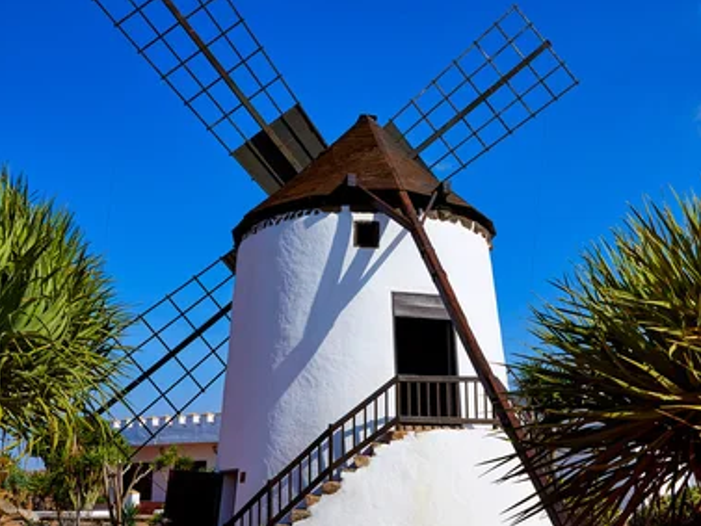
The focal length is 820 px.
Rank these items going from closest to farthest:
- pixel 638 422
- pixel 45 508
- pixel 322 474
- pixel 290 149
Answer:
1. pixel 638 422
2. pixel 322 474
3. pixel 290 149
4. pixel 45 508

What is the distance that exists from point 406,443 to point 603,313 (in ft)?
27.7

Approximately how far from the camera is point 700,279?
350 centimetres

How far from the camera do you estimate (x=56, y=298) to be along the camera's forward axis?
16.6 ft

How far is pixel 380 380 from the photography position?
42.3 feet

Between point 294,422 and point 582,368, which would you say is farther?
point 294,422

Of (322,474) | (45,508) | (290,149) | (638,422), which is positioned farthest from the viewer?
(45,508)

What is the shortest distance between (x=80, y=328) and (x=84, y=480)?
1804 centimetres

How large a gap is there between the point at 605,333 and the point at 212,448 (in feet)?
106

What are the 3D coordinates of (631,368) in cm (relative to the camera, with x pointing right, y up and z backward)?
(124, -47, -366)

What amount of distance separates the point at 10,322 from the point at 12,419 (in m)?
0.68

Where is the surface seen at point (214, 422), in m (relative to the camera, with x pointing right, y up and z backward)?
(-5.68, -6.69, -33.96)

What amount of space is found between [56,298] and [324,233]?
8.68m

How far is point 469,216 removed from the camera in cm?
1433

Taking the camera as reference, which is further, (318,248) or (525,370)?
(318,248)

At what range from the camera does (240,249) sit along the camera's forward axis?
1509 centimetres

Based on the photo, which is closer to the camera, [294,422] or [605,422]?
[605,422]

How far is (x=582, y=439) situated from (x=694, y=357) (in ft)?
2.02

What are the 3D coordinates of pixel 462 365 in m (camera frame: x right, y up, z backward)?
(1.81, -1.66, -13.33)

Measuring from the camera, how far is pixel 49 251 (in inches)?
211

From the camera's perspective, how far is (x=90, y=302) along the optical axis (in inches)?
228

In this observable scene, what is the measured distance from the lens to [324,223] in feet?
44.8

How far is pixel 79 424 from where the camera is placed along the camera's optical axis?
17.9 feet
